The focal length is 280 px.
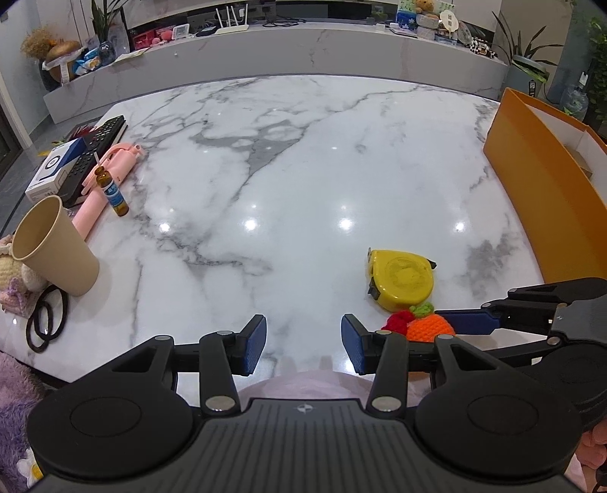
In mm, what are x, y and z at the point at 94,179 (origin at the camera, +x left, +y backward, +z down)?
(254, -263, -92)

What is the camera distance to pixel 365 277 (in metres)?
0.23

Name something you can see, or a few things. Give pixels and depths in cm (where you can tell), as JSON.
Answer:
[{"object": "paper cup", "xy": [53, 248]}, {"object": "plush toy", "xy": [11, 281]}, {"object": "small brown bottle", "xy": [113, 193], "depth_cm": 24.2}, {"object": "orange box", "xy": [543, 190]}]

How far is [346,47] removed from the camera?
4.001 feet

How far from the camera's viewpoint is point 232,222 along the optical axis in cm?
25.9

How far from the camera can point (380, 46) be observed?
1191mm

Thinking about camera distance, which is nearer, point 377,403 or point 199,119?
point 377,403

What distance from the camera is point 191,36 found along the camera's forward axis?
1.18m

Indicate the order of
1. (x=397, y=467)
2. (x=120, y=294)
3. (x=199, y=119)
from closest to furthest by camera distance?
(x=397, y=467)
(x=120, y=294)
(x=199, y=119)

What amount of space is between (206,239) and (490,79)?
1928 mm

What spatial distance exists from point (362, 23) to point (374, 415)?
6.287 ft

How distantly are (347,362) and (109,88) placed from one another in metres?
2.06

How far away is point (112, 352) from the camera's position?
18.4cm

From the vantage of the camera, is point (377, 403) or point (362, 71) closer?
point (377, 403)

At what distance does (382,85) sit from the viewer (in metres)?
0.45

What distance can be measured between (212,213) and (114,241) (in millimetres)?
114

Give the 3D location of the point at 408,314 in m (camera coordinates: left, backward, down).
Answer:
(-0.071, -0.178, 0.040)

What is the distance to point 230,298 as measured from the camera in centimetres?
21.5
